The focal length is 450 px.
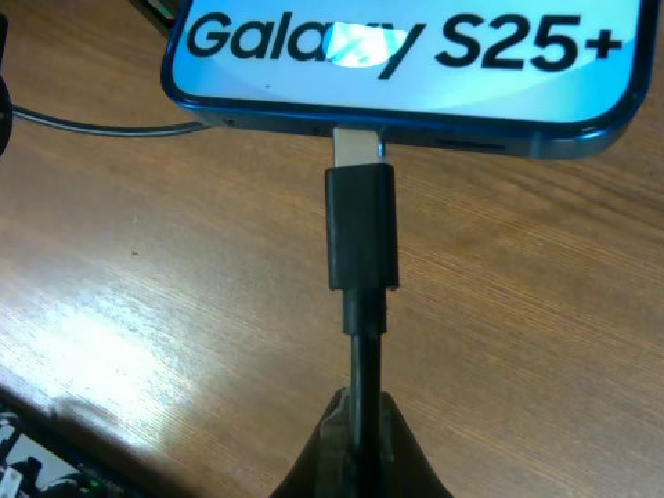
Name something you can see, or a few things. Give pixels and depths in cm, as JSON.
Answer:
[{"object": "phone", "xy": [408, 56], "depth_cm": 6.5}, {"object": "charger", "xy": [361, 227], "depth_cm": 7.2}]

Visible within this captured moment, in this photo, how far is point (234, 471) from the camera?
357 mm

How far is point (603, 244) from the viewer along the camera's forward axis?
0.289 metres

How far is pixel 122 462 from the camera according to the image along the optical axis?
15.31 inches

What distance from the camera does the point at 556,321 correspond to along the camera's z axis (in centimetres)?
29.4

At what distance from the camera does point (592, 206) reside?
0.964 feet

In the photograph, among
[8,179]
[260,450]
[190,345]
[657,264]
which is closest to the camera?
[657,264]

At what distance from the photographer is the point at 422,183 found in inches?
13.12

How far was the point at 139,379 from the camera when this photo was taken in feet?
1.287

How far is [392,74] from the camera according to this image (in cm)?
6.6

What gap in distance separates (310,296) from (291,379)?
65 millimetres

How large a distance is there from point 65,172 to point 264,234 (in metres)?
0.218

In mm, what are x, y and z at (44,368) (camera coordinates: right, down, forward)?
(-258, 108, 425)

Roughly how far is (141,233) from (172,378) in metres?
0.128

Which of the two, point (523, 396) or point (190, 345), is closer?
point (523, 396)

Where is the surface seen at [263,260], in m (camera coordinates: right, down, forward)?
(-0.054, 0.009, 0.367)

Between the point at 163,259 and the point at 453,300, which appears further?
the point at 163,259

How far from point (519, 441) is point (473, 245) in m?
0.137
